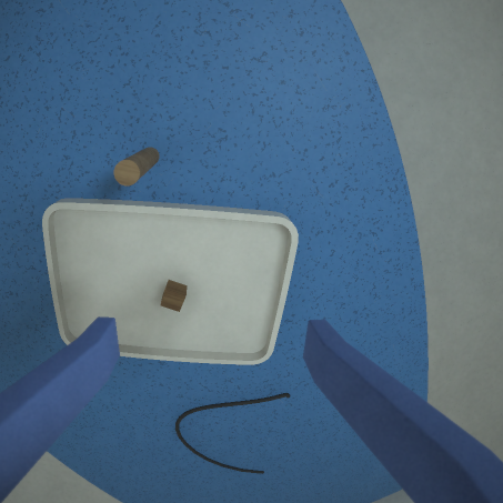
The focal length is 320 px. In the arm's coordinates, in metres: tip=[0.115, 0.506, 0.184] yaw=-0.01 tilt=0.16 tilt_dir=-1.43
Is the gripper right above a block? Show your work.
Block: pixel (173, 295)
Where the gripper would land: (208, 214)
Error right in the picture: about -0.032 m
Error up in the picture: about -0.074 m
Picture right, in the arm's axes = (cos(yaw), sin(yaw)) = (cos(-0.01), sin(-0.01)) = (1.000, -0.010)
Picture up, in the arm's axes = (-sin(yaw), cos(yaw)) = (0.010, 1.000)
Move = error right * picture right + error up * picture up = -0.032 * (1.000, -0.010) + (-0.074) * (0.010, 1.000) = (-0.033, -0.074) m
New position = tip + move = (0.115, 0.506) + (-0.033, -0.074) = (0.082, 0.432) m
Length of the move = sqrt((-0.033)^2 + (-0.074)^2) = 0.081 m
Lined up (within 0.02 m)? 0.081 >= 0.02, so no
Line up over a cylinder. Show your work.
Cylinder: pixel (136, 166)
Where the gripper would land: (208, 214)
Error right in the picture: about -0.046 m
Error up in the picture: about 0.058 m
Picture right, in the arm's axes = (cos(yaw), sin(yaw)) = (cos(-0.01), sin(-0.01)) = (1.000, -0.010)
Picture up, in the arm's axes = (-sin(yaw), cos(yaw)) = (0.010, 1.000)
Move = error right * picture right + error up * picture up = -0.046 * (1.000, -0.010) + 0.058 * (0.010, 1.000) = (-0.045, 0.058) m
New position = tip + move = (0.115, 0.506) + (-0.045, 0.058) = (0.070, 0.564) m
Length of the move = sqrt((-0.045)^2 + 0.058^2) = 0.073 m
Lined up to begin with (within 0.02 m)? 0.073 >= 0.02, so no
